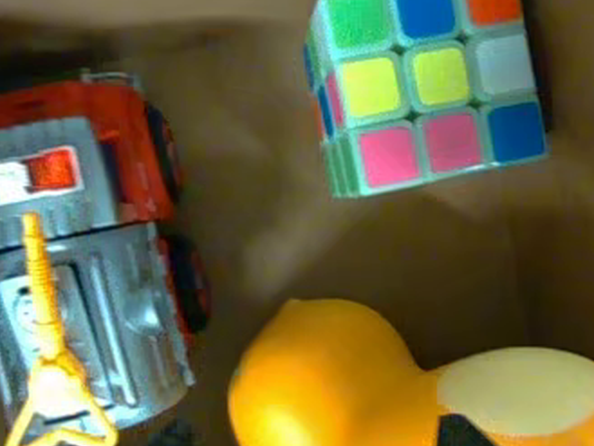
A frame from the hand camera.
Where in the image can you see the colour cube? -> (426, 76)
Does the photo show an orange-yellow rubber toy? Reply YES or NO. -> YES
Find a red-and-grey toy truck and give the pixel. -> (69, 257)
